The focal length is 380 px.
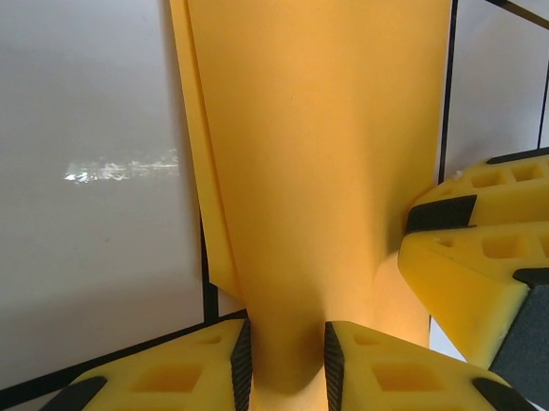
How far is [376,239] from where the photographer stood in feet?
0.40

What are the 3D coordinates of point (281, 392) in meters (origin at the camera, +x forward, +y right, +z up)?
(0.102, 0.002, -0.051)

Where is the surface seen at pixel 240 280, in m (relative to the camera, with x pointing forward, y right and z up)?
(0.091, -0.008, -0.018)

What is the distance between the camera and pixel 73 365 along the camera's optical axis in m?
0.07

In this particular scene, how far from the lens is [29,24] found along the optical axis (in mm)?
61

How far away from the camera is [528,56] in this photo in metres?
0.17

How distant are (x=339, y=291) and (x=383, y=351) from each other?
3.8 cm

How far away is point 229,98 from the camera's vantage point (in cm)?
8.0

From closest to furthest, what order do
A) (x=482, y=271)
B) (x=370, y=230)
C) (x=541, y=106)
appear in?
1. (x=482, y=271)
2. (x=370, y=230)
3. (x=541, y=106)

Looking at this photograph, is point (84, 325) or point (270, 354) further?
point (270, 354)

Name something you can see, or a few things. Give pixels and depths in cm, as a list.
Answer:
- paper [314,143]: 9.4 cm

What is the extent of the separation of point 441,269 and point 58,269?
0.310ft

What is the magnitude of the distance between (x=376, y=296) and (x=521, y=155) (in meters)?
0.07

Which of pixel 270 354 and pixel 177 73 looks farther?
pixel 270 354

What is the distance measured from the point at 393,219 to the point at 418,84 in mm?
45

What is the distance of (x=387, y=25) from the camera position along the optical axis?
0.11m

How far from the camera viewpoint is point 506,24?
0.16 metres

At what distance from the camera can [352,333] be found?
0.08 metres
